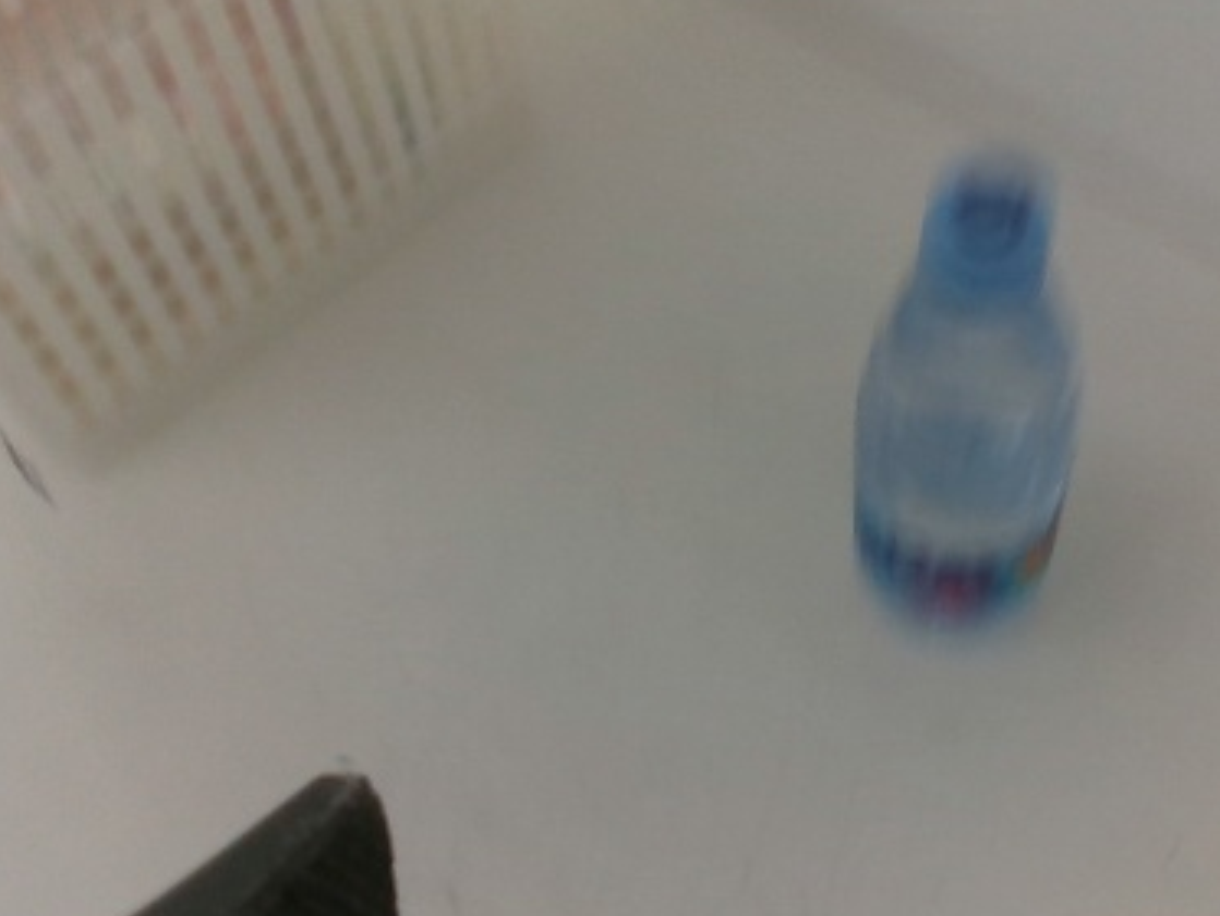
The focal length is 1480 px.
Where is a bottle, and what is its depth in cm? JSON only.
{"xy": [963, 433], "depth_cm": 40.0}
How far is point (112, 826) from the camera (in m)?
0.468
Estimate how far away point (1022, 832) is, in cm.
47.0
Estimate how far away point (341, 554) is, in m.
0.517
